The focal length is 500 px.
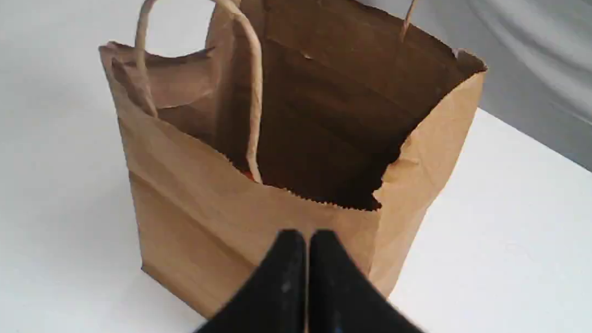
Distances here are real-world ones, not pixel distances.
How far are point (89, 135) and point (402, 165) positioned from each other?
459 millimetres

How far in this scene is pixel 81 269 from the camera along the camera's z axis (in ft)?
1.620

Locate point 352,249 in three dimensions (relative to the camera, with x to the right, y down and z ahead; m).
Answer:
(0.029, 0.042, 0.255)

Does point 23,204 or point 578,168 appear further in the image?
point 578,168

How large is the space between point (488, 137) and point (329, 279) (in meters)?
0.640

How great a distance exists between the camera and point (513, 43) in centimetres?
114.7

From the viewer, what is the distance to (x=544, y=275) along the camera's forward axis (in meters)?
0.542

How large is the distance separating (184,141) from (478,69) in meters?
0.189

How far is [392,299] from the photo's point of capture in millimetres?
509

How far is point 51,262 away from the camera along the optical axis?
0.496m

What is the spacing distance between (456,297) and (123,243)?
0.346m

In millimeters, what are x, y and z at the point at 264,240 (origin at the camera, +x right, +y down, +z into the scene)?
(-18, 43, 292)

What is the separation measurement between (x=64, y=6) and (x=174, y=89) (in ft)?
1.757

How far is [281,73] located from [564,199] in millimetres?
405

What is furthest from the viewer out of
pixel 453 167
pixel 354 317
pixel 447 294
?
pixel 447 294

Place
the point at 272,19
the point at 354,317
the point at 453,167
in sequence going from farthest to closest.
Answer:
1. the point at 272,19
2. the point at 453,167
3. the point at 354,317

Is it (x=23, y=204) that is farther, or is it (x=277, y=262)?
(x=23, y=204)

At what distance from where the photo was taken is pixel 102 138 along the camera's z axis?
605 mm

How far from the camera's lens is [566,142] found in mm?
1187

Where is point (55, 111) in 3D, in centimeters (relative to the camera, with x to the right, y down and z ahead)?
(-29.9, -6.9, 62.8)

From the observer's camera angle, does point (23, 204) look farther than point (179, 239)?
Yes

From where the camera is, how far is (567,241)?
573 millimetres

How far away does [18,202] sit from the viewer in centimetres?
53.7
